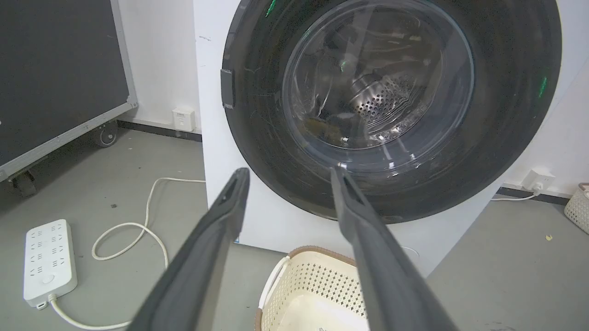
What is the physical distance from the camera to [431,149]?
39.9 cm

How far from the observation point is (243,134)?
1.358ft

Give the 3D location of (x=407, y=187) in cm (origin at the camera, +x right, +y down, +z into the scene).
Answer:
(21.1, 5.1, 40.8)

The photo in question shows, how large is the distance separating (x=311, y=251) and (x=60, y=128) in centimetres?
92.7

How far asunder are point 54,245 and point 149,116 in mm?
723

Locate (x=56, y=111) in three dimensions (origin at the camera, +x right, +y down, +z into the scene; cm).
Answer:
(-78.5, -16.1, 71.4)

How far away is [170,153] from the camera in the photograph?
104.6 centimetres

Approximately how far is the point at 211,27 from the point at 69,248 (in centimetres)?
67.8

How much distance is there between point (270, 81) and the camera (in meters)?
0.38

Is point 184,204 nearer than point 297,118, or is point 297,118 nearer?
point 297,118

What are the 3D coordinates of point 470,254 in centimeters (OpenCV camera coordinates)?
(60.8, 32.2, 73.7)

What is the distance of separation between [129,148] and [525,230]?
69.10 inches

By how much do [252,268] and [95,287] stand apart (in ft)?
1.25

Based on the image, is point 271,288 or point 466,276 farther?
point 466,276

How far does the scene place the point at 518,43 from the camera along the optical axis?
0.936 feet

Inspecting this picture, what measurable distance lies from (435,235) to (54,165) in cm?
137.7

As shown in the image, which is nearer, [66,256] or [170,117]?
[66,256]

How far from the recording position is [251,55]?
1.146ft

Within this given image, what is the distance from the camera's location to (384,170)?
1.441ft

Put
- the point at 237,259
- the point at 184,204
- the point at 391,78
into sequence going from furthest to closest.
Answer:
the point at 184,204, the point at 237,259, the point at 391,78

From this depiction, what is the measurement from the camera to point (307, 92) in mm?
420

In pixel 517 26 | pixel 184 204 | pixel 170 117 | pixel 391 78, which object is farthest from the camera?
pixel 170 117

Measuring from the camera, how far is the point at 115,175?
87.2 centimetres
